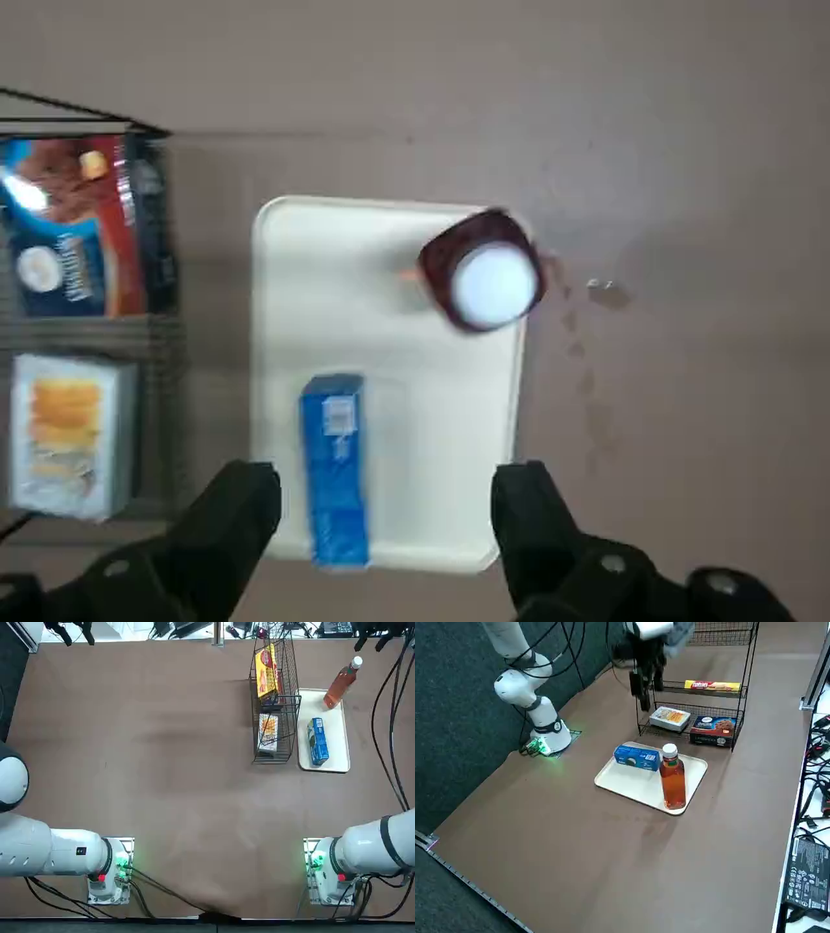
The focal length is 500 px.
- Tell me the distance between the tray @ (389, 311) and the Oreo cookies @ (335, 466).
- about 15.6 centimetres
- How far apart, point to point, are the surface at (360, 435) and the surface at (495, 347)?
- about 15.7 centimetres
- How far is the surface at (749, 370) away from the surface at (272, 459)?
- about 49.6 centimetres
